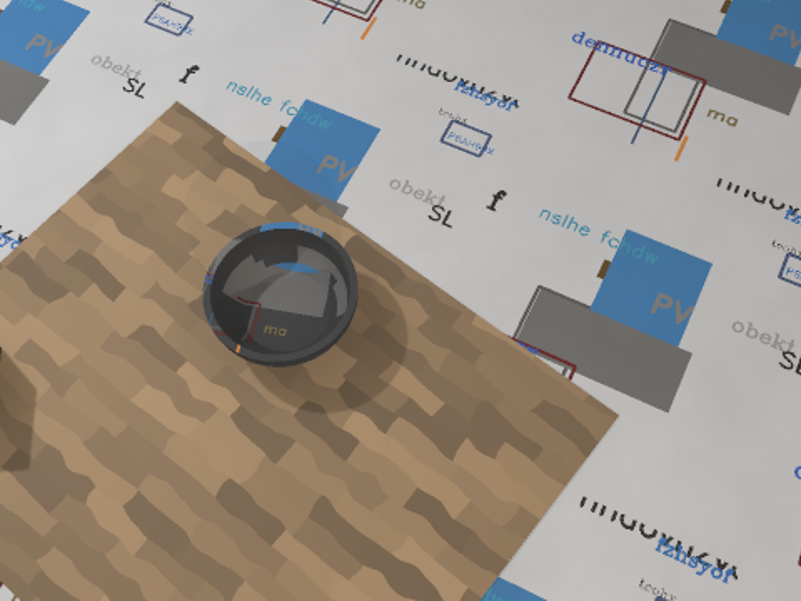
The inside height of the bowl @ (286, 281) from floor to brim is 3.0 centimeters.
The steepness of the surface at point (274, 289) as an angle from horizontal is 0°.
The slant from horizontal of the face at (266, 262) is 51°.
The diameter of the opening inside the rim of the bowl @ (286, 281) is 8.1 centimeters.
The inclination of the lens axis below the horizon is 65°.
